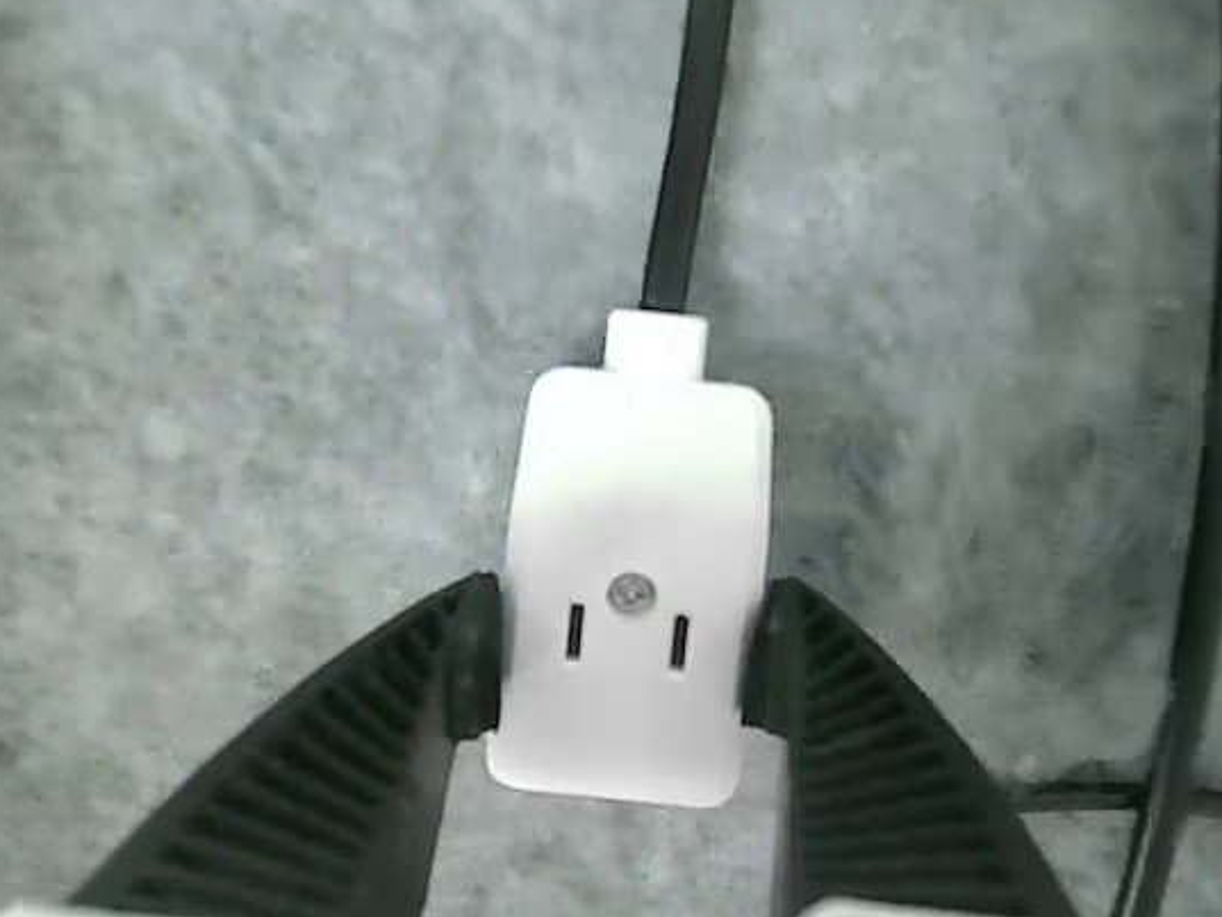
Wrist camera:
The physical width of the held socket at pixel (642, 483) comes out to 3.0 cm.
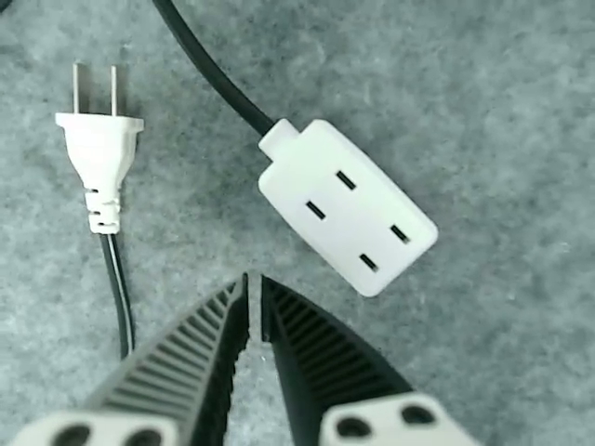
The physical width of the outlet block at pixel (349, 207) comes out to 3.0 cm.
